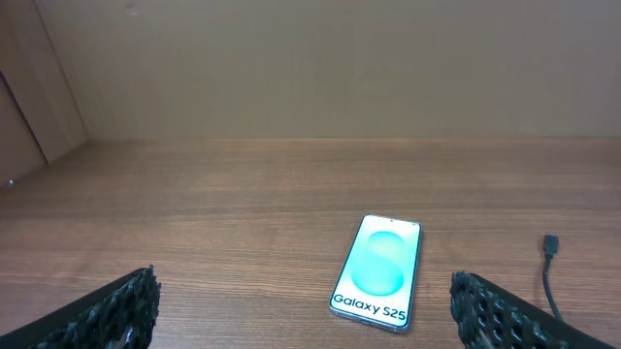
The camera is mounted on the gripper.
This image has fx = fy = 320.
<question>Could you tell me the width of the phone?</question>
<answer>7.0 cm.</answer>
<question>Please report the distance between the lens and the phone.</question>
<answer>29.6 cm.</answer>
